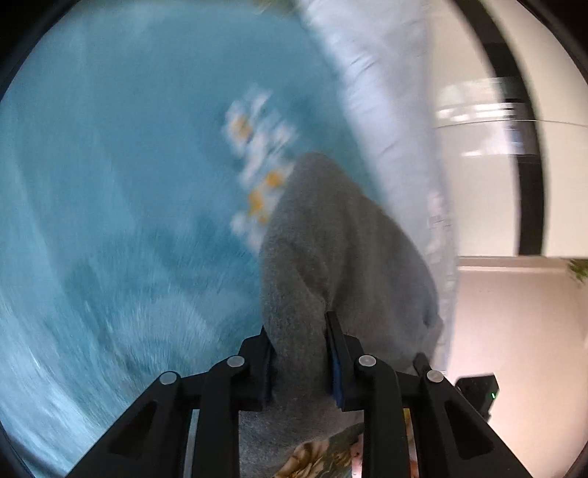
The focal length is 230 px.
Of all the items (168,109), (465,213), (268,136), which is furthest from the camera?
(465,213)

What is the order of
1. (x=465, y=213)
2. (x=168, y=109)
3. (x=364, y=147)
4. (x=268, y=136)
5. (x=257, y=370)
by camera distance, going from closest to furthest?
(x=257, y=370) < (x=168, y=109) < (x=268, y=136) < (x=364, y=147) < (x=465, y=213)

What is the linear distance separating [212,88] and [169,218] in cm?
13.5

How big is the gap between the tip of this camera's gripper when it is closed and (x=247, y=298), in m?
0.077

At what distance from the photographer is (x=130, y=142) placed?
120mm

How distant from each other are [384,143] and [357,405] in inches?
16.65

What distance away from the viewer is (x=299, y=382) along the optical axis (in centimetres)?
8.6

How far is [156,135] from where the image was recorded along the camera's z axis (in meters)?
0.133

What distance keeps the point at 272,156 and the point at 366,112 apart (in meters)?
0.245

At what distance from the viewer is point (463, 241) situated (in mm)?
1496

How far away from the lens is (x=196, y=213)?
16.1cm

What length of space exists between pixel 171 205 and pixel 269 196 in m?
0.096

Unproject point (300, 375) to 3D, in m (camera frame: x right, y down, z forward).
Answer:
(0.001, 0.051, 0.087)

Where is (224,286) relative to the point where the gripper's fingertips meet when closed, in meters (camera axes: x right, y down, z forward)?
(-0.060, -0.009, 0.049)

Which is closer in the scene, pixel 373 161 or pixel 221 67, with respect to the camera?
pixel 221 67

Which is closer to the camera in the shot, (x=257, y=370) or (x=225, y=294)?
(x=257, y=370)

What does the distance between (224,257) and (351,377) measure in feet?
0.462

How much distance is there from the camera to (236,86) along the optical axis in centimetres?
18.2

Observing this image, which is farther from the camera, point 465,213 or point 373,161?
point 465,213

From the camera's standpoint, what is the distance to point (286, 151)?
0.752ft

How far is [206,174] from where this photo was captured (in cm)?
16.6

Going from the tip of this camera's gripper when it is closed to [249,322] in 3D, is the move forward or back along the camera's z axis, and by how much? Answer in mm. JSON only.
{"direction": "forward", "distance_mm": 62}

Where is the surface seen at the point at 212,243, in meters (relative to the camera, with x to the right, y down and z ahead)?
(-0.068, -0.010, 0.172)

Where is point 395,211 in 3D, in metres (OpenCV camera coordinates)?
(0.193, -0.088, 0.414)

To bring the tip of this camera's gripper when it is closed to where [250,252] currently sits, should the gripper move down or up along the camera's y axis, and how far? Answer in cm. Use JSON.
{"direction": "up", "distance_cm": 3.8}

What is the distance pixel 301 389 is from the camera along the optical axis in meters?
0.086

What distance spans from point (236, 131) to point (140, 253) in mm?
138
